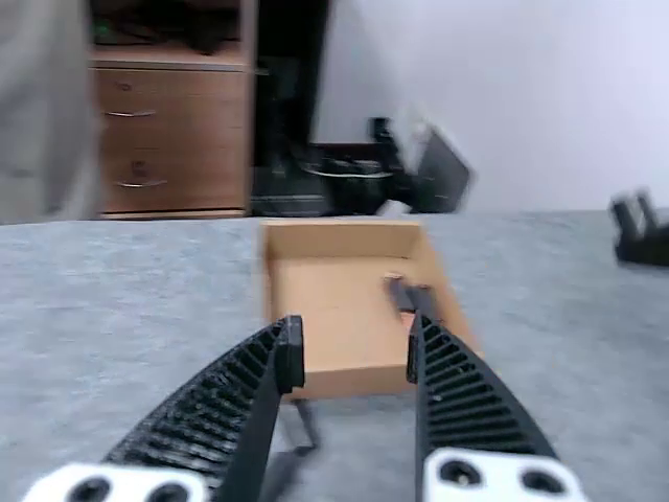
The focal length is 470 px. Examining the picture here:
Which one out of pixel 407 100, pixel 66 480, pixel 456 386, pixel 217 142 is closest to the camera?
pixel 66 480

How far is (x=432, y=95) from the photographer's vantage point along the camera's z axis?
1.458 m

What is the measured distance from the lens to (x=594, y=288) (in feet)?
1.426

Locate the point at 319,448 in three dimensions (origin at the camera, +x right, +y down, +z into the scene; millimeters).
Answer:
(-2, 136, 321)

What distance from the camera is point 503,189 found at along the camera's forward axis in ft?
3.682

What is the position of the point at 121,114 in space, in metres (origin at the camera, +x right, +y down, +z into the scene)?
(-0.483, -0.317, 1.149)

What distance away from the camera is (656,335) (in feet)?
1.304

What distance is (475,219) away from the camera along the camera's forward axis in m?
0.503

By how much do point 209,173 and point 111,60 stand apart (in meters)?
0.363

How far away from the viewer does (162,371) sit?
359 millimetres

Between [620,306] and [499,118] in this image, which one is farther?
[499,118]

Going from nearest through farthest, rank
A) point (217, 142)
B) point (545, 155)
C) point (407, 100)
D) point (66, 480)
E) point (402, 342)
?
point (66, 480), point (402, 342), point (545, 155), point (217, 142), point (407, 100)

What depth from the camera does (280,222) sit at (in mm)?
435

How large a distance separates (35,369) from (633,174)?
0.854 m

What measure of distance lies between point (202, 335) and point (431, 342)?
0.994ft

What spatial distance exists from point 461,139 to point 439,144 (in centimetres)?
9.0

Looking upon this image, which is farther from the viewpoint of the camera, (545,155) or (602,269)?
(545,155)

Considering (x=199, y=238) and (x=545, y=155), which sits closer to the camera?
(x=199, y=238)

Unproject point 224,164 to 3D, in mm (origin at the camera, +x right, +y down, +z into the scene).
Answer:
(-271, -225, 1313)

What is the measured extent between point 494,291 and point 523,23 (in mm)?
843

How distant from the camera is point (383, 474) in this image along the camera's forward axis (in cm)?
31.1

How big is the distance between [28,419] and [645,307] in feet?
1.642

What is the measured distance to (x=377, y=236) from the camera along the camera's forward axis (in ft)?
1.458
